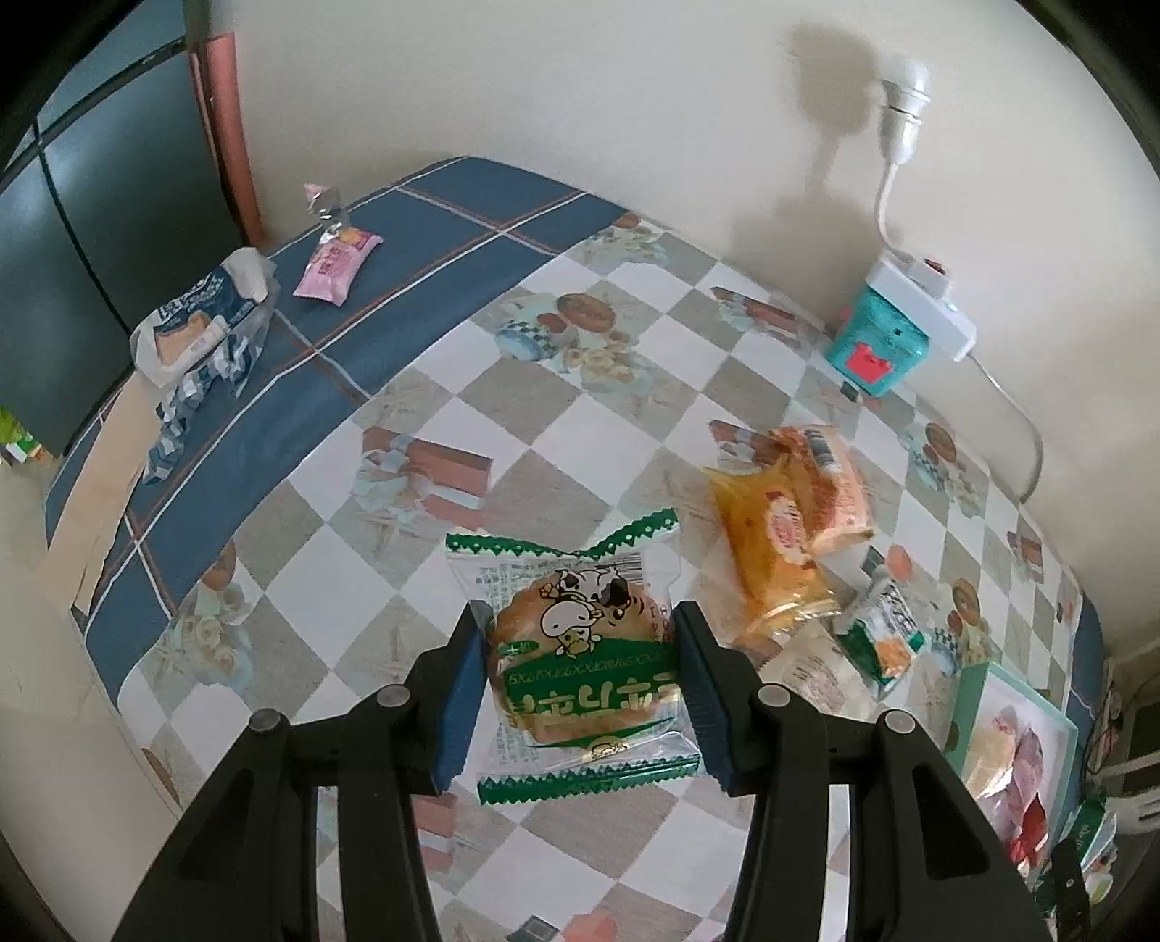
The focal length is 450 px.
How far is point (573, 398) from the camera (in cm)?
30.3
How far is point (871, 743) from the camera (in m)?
0.06
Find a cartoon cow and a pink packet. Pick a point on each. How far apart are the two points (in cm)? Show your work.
Cartoon cow: at (570, 619), depth ~ 10.3 cm
Pink packet: at (344, 246), depth ~ 30.9 cm
Gap in the image plane ~ 32.4 cm
Depth gap = 30.9 - 10.3 = 20.6 cm
Total distance = sqrt(gap in the image plane**2 + depth gap**2) = sqrt(32.4**2 + 20.6**2) = 38.4 cm
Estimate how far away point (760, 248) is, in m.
0.39
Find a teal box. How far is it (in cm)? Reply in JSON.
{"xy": [879, 345], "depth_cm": 30.9}
